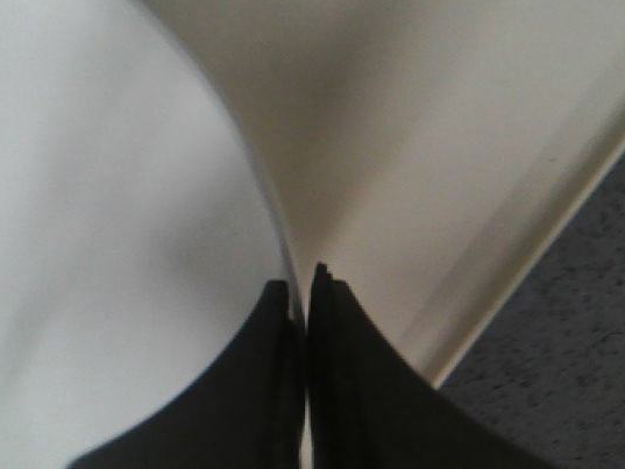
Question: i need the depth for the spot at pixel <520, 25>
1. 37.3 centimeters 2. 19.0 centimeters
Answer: 2

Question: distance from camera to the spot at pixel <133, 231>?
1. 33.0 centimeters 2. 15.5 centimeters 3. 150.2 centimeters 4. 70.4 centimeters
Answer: 2

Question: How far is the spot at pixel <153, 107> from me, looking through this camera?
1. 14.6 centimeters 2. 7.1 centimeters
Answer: 1

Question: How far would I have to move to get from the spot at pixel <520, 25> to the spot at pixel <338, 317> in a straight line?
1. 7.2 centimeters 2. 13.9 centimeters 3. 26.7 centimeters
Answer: 2

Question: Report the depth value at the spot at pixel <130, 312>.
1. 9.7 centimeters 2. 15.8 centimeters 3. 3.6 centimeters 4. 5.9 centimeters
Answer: 2

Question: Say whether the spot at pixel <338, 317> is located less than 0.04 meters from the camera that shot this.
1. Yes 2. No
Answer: 2

